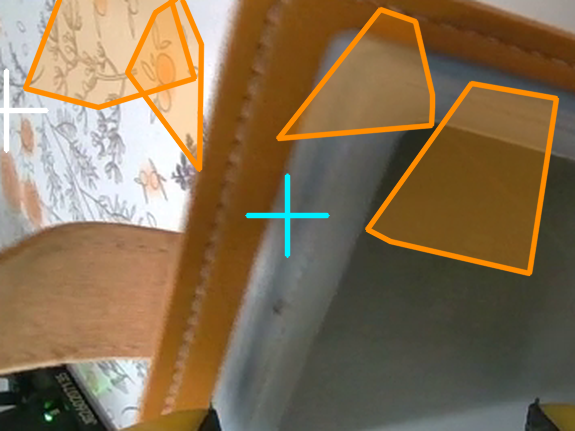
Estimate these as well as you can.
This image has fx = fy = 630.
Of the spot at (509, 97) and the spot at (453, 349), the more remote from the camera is the spot at (453, 349).
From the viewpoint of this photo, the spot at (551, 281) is 3.1 inches away.
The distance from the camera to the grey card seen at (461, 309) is 3.2 inches.
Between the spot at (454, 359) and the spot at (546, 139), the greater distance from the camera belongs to the spot at (454, 359).
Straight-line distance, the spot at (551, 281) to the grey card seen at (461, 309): 0.5 inches.
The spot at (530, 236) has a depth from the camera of 2.9 inches.
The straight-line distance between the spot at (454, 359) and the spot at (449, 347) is 0.1 inches.
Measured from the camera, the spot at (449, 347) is 3.4 inches away.
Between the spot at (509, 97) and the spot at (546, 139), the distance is 0.3 inches.
